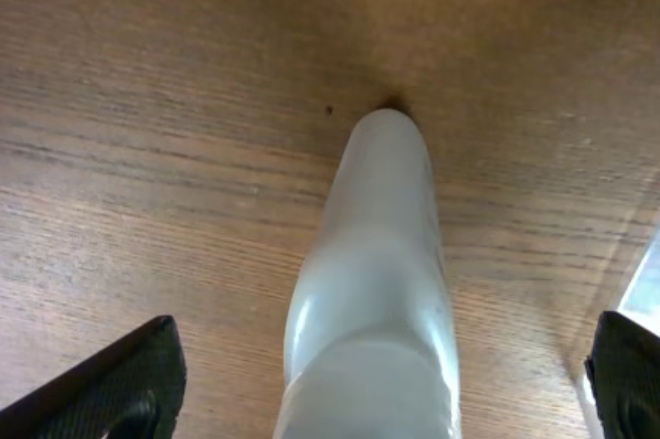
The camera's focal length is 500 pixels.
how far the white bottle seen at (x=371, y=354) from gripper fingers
2.3 centimetres
